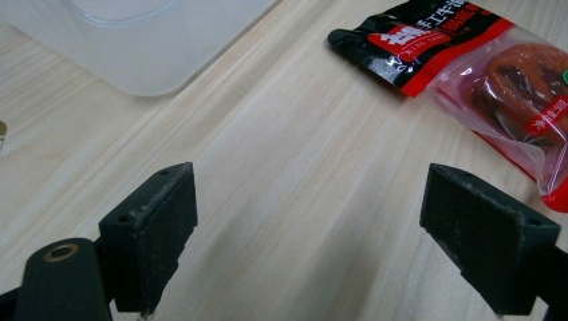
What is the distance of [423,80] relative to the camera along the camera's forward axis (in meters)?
0.152

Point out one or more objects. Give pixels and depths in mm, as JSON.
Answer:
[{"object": "packet", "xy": [482, 66], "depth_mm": 157}]

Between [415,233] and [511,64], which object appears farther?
[511,64]

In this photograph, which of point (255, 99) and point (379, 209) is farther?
point (255, 99)

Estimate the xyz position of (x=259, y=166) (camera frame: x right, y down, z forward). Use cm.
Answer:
(-1.1, 0.3, 13.5)

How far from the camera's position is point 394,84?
155 millimetres

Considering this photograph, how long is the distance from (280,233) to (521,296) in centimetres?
7.8

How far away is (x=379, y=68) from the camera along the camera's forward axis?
0.525 feet

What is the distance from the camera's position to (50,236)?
0.374 feet

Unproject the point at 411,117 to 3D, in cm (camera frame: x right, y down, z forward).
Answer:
(7.0, -2.3, 15.7)

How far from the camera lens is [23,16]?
0.502 ft

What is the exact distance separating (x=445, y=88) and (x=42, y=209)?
7.88 inches

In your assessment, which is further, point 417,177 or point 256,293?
point 417,177

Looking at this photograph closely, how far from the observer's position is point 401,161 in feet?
0.466

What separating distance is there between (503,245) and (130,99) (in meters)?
0.162

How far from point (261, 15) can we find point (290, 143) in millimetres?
97

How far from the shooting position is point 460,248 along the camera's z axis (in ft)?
0.260

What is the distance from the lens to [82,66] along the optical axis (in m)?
0.157
